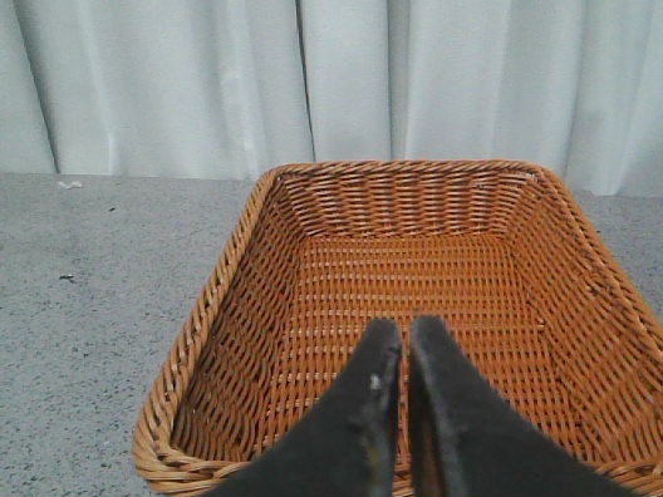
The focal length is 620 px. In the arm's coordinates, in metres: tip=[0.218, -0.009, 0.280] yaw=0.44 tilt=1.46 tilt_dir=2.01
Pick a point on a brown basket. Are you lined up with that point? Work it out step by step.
Brown basket: pixel (484, 246)
Going straight down, the gripper lands: below the image
Gap right in the image ≈ 0.079 m
Gap up in the image ≈ 0.348 m
Image right, in the arm's axes = (cos(yaw), sin(yaw)) = (cos(0.44), sin(0.44)) = (0.905, 0.426)
Image up, in the arm's axes = (-sin(yaw), cos(yaw)) = (-0.426, 0.905)
Move = gap right × image right + gap up × image up = 0.079 × (0.905, 0.426) + 0.348 × (-0.426, 0.905) = (-0.077, 0.349) m
Target = tip + move = (0.218, -0.009) + (-0.077, 0.349) = (0.141, 0.340) m
Distance to move = √((-0.077)² + 0.349²) = 0.357 m
Lined up (within 0.02 m)? 0.357 ≥ 0.02, so no
